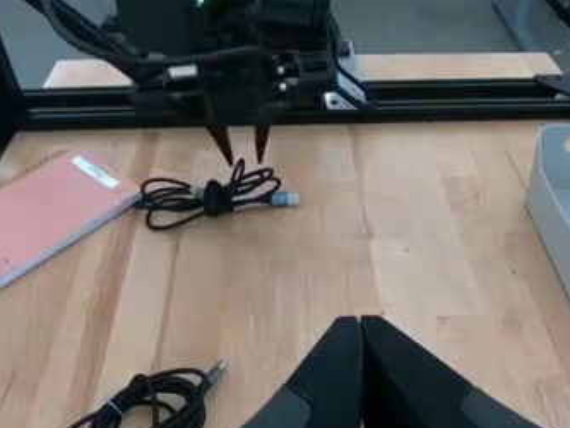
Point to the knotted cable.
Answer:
[214, 197]

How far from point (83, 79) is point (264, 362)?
51.3cm

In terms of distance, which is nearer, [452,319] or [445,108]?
[452,319]

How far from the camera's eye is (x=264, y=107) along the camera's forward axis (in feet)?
1.515

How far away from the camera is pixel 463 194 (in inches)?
23.04

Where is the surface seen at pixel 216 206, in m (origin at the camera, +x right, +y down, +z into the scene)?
(-0.068, -0.007, 0.559)

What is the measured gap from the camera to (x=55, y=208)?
1.865ft

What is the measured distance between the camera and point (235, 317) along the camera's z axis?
0.471 m

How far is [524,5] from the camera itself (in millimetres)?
2663

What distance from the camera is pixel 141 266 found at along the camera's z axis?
0.517 metres

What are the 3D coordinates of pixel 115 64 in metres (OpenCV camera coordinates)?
(-0.187, -0.165, 0.627)

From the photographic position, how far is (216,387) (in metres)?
0.422

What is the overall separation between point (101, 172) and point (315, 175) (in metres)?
0.232

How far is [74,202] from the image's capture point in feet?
1.878

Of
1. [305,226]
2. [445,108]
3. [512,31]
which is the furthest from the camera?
[512,31]

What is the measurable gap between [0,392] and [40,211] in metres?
0.201

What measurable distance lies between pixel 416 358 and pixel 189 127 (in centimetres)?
63.3

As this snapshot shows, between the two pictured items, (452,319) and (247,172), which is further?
(247,172)
